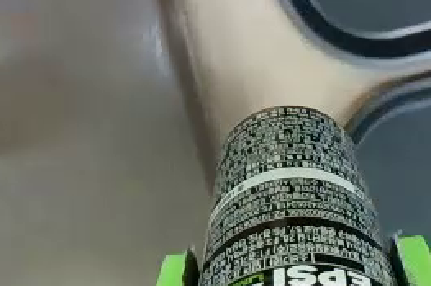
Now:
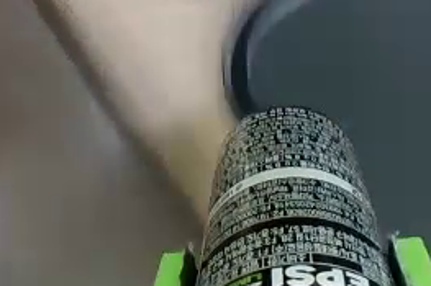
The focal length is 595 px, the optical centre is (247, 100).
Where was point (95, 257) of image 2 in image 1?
[130, 272]
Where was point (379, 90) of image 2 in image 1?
out of view
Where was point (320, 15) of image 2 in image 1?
out of view
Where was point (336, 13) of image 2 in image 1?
out of view
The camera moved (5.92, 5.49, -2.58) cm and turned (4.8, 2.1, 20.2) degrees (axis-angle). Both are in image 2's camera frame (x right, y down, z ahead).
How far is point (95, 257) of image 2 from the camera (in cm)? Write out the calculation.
Match in image 1: (130, 272)
Lens distortion: too large to triangulate
Depth by eye ≈ 36.9 cm
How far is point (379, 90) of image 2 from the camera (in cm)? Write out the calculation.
Match in image 1: out of view, so can't triangulate
Depth by eye ≈ 36.3 cm
